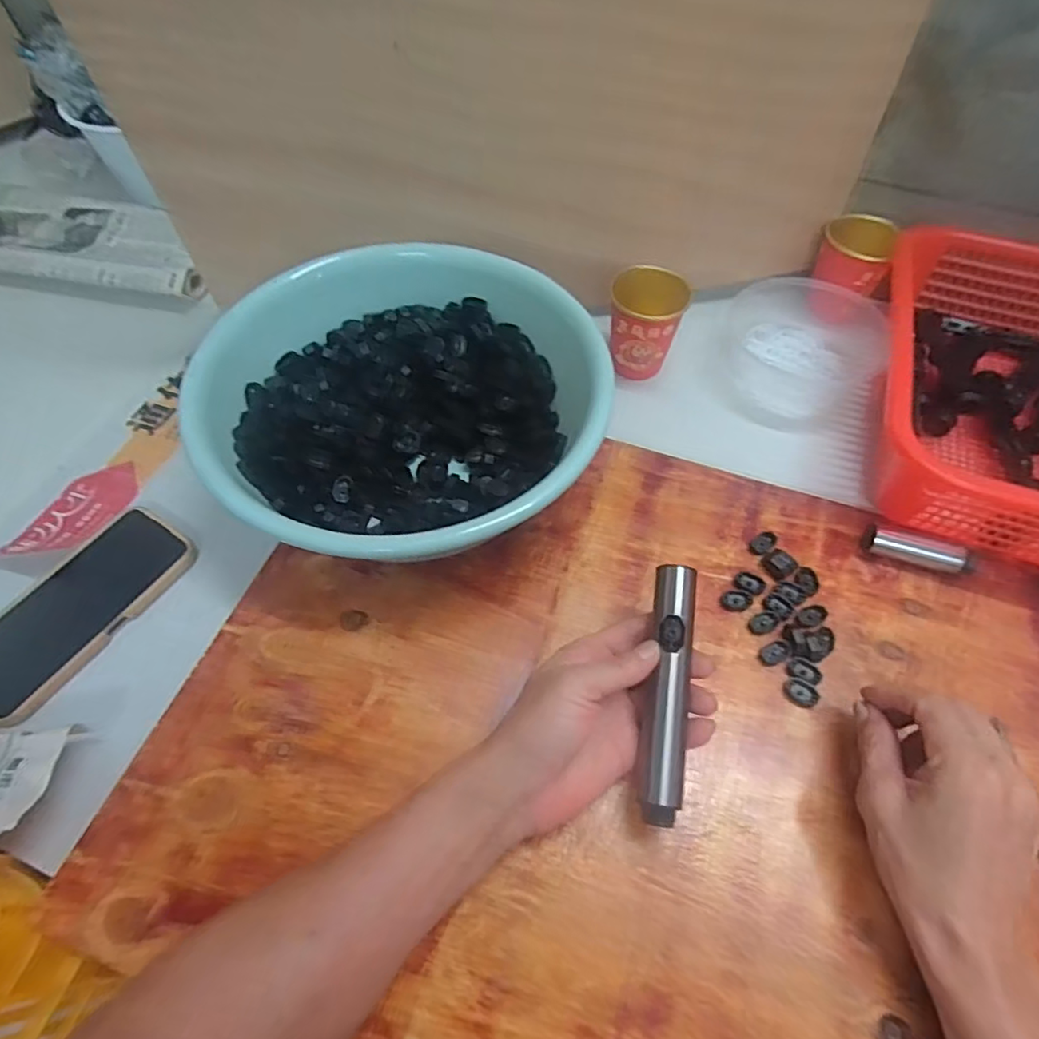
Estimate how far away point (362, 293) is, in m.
0.418
